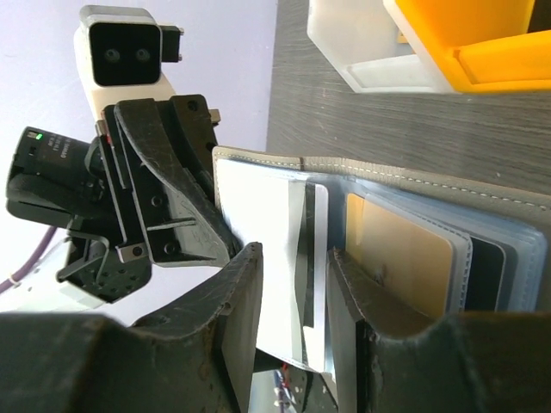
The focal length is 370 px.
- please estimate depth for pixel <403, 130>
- It's roughly 298 mm from the lens.
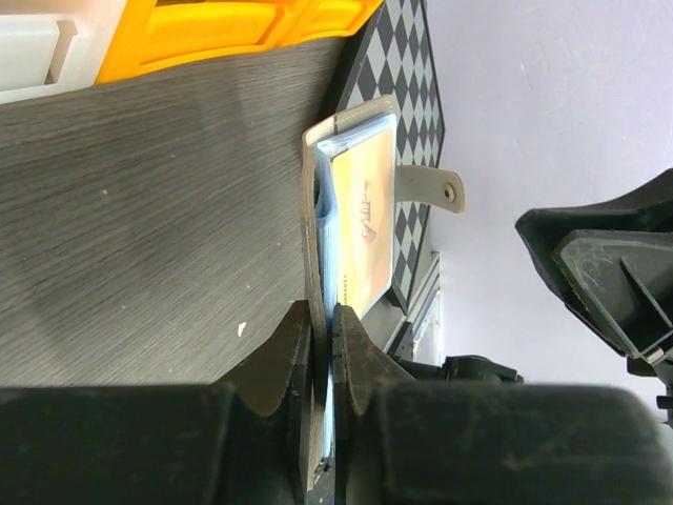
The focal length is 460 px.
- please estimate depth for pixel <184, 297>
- It's roughly 244 mm from the lens.
